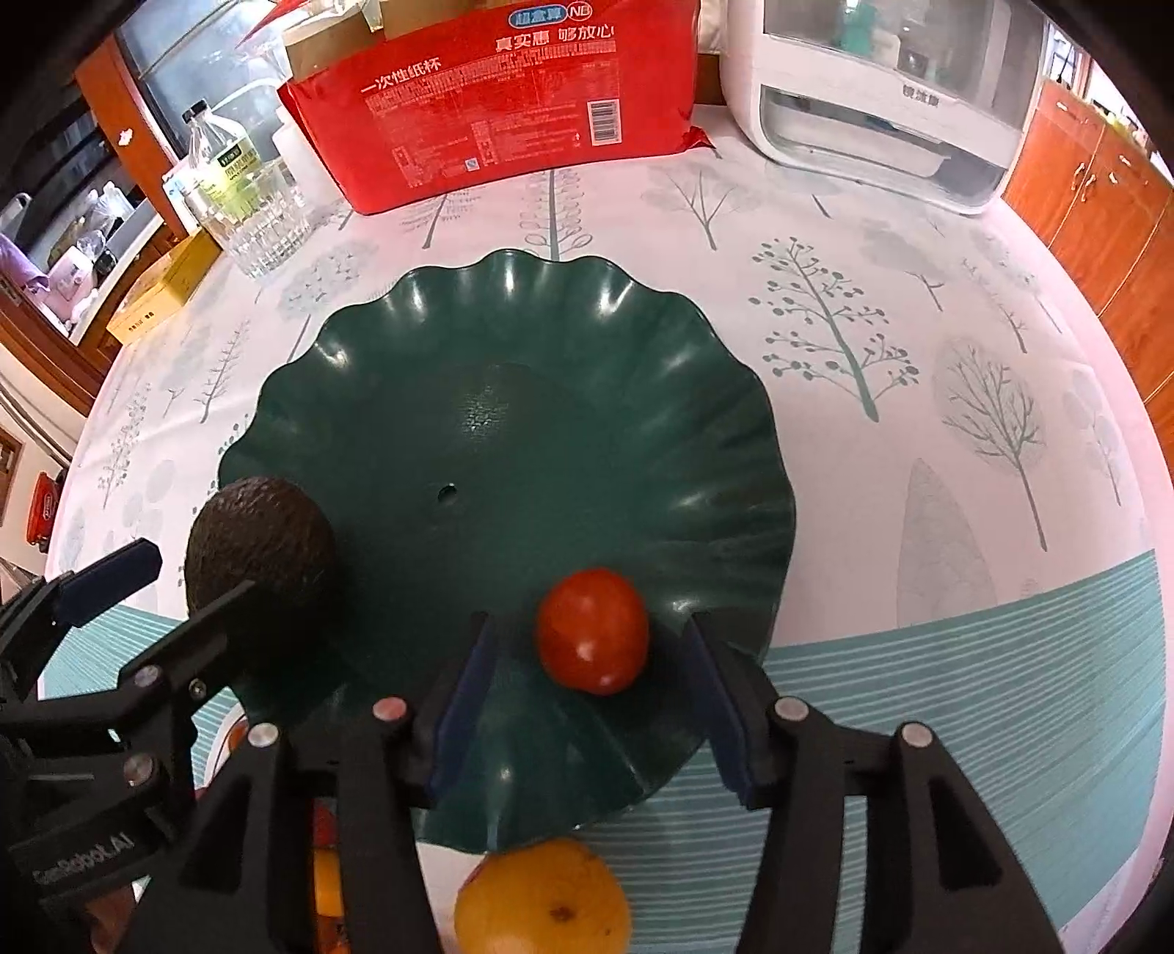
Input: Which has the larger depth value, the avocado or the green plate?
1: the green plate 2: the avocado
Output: 1
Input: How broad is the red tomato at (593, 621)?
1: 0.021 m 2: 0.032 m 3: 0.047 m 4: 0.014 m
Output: 2
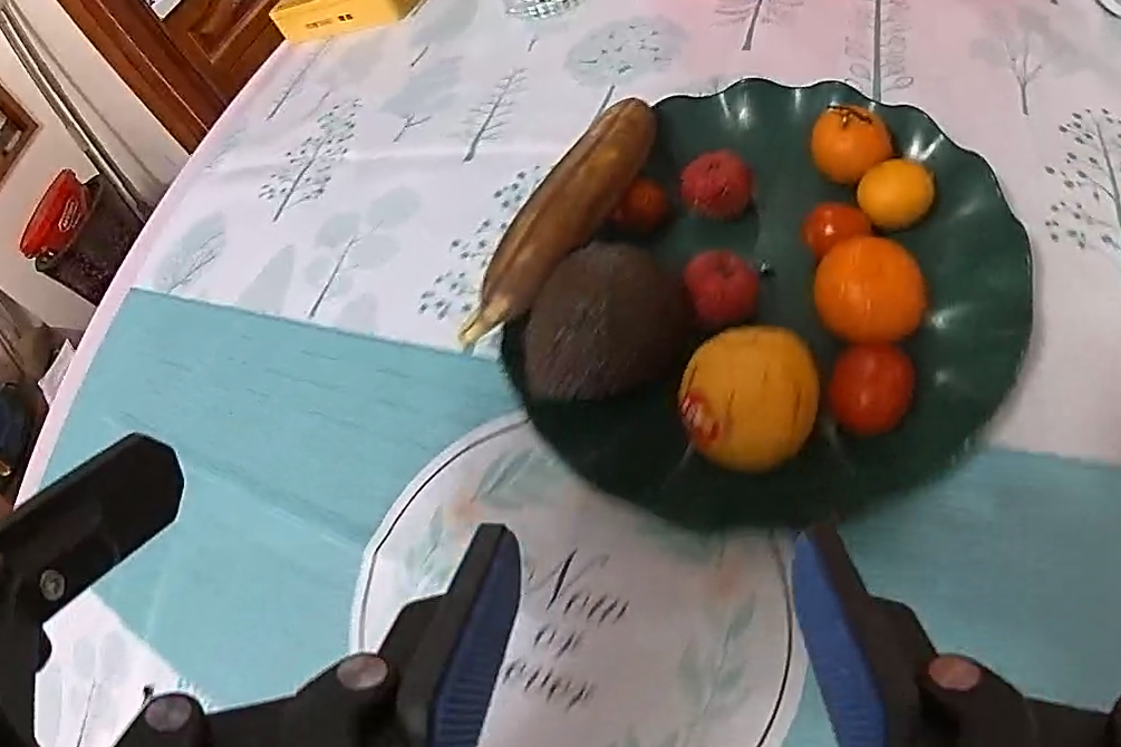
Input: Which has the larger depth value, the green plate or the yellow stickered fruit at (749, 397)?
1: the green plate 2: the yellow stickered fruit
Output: 1
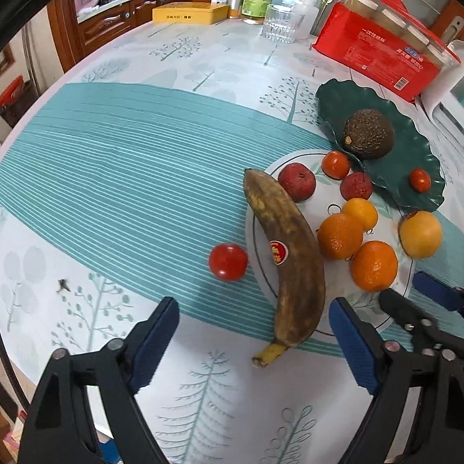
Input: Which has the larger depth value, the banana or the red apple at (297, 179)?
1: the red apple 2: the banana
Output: 1
